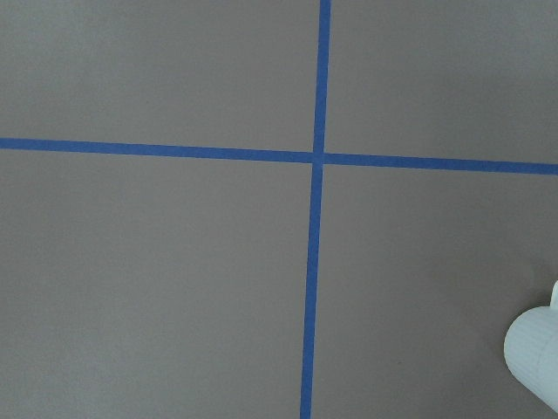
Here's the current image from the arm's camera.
Along the viewing direction, how far away is the point at (131, 287)?
(A) 28.8 inches (B) 14.6 inches
Answer:
B
Along the viewing direction, how far away is the point at (294, 215)?
(A) 28.8 inches (B) 14.5 inches
Answer:
B
Along the viewing direction, how far away is the point at (508, 340)?
(A) 14.1 inches (B) 20.5 inches
Answer:
A
Along the viewing direction, how far away is the point at (209, 232)?
(A) 8.1 inches (B) 4.5 inches (C) 2.5 inches (D) 14.5 inches
Answer:
D
Along the viewing direction, how far away is the point at (69, 136)?
(A) 40.1 inches (B) 24.2 inches (C) 14.5 inches (D) 66.6 inches
Answer:
C
Along the viewing direction, how far away is the point at (504, 263)?
(A) 67.5 inches (B) 31.2 inches (C) 146.2 inches (D) 14.4 inches
Answer:
D
